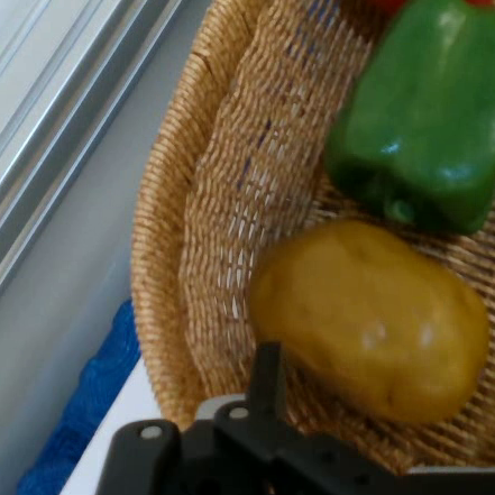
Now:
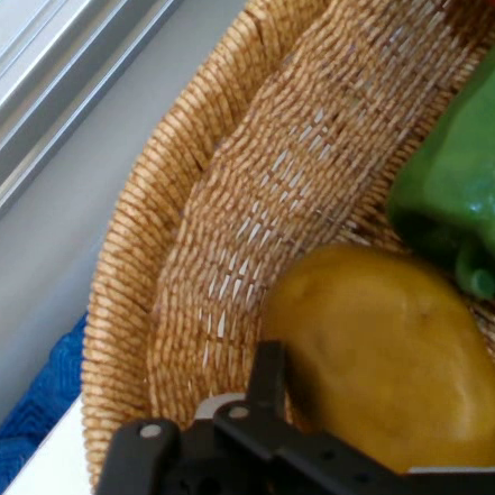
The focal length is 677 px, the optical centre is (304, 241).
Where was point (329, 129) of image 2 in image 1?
[279, 132]
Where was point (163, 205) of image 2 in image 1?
[168, 214]
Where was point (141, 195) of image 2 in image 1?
[151, 209]
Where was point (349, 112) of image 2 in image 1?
[291, 116]
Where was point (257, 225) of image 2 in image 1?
[242, 221]
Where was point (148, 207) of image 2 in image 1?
[158, 217]
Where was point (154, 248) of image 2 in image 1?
[170, 249]
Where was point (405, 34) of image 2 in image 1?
[318, 45]
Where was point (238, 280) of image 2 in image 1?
[238, 269]
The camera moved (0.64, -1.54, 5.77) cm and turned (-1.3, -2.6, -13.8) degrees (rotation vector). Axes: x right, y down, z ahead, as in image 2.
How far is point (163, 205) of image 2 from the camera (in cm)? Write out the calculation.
Match in image 1: (168, 214)
Lens distortion: small
Corrected for the turn = (168, 214) rotated by (1.3, 2.6, 13.8) degrees = (211, 171)
Disparity in x = 211 - 163 = 48 px
Pixels from centre = 211 - 304 = -93 px
Depth = (focal length · move right - pixels from centre · move ahead) / disparity = (677 · 0.64 - (-93) · 5.77) / 48 = (433.28 - (-536.61)) / 48 = 969.89 / 48 = 20.2 cm
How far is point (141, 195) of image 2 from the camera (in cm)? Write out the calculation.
Match in image 1: (151, 209)
Lens distortion: small
Corrected for the turn = (151, 209) rotated by (1.3, 2.6, 13.8) degrees = (196, 162)
Disparity in x = 196 - 141 = 55 px
Pixels from centre = 196 - 304 = -108 px
Depth = (focal length · move right - pixels from centre · move ahead) / disparity = (677 · 0.64 - (-108) · 5.77) / 55 = (433.28 - (-623.16)) / 55 = 1056.44 / 55 = 19.2 cm
